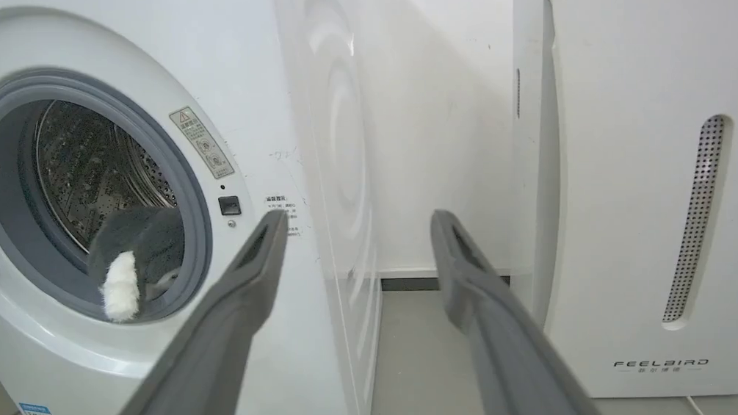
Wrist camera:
[request] Compare the depth of the spot at 410,136 and the white box at 618,160. Which is farther? Use a full sentence.
[reply] Between the spot at 410,136 and the white box at 618,160, the object deeper in the scene is the spot at 410,136.
[request] For the spot at 478,276 and the spot at 736,414, whose distance to the camera is larger? Use a full sentence.
[reply] When the spot at 478,276 and the spot at 736,414 are compared by camera distance, the farther is the spot at 736,414.
[request] Depth-wise, which is further back, the spot at 680,45 or the spot at 65,229? Use a full sentence.
[reply] When the spot at 680,45 and the spot at 65,229 are compared by camera distance, the farther is the spot at 65,229.
